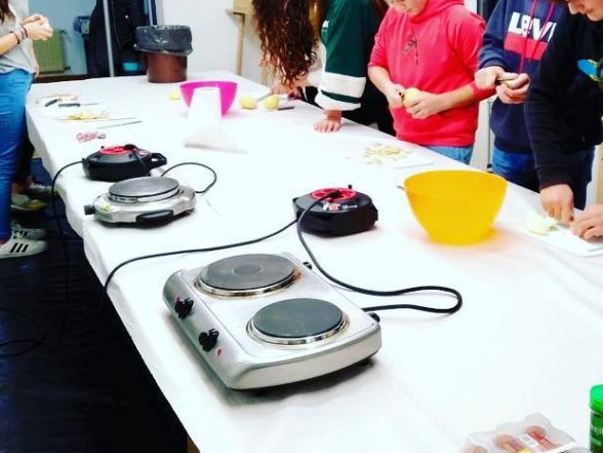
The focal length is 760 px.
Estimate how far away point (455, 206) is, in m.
1.482
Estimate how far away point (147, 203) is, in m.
1.648
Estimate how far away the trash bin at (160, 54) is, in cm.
361.9
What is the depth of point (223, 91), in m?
2.902
